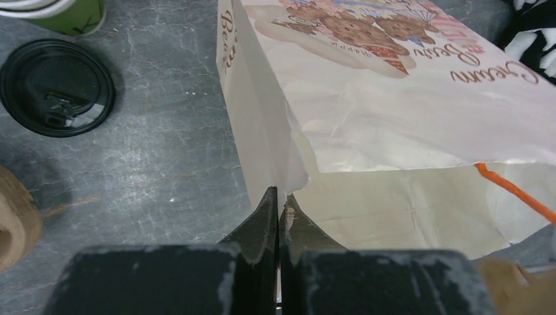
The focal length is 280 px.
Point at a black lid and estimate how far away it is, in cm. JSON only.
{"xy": [56, 84], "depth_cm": 28.3}
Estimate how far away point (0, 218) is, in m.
0.241
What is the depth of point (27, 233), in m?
0.251
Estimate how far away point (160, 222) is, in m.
0.348
